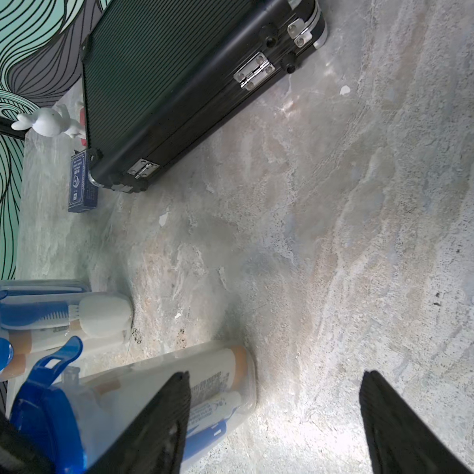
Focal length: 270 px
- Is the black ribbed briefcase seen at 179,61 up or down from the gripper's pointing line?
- up
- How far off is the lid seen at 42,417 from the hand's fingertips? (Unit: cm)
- ~11.8 cm
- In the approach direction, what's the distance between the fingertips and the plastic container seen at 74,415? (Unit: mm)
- ~15 mm
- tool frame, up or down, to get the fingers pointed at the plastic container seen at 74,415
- down
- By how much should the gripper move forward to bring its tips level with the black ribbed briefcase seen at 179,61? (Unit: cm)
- ~22.4 cm
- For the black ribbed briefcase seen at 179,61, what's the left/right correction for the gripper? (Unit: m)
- left by 0.086 m
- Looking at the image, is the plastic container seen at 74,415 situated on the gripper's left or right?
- left
